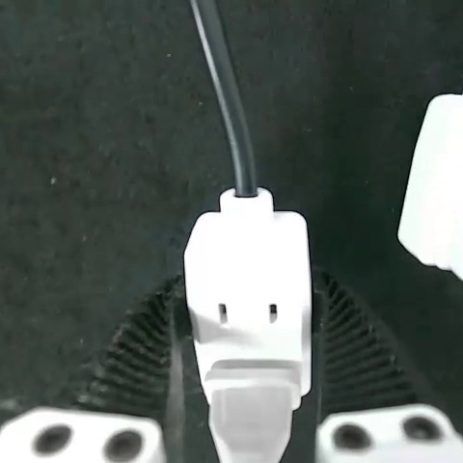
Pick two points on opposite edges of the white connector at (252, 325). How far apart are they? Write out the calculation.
Physical size ≈ 3.1 cm
Endpoints: (193, 329), (310, 323)
Size in pixels = sqrt((310 - 193)^2 + (329 - 323)^2) = 117 px
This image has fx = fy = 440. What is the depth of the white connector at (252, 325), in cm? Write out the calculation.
Distance = focal length * physical size / size in pixels = 440 * 3.1 / 117 = 11.7 cm
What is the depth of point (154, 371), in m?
0.09
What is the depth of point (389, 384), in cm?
8.8
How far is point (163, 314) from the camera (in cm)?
11.0
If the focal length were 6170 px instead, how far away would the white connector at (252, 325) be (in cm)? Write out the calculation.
Distance = focal length * physical size / size in pixels = 6170 * 3.1 / 117 = 163.5 cm
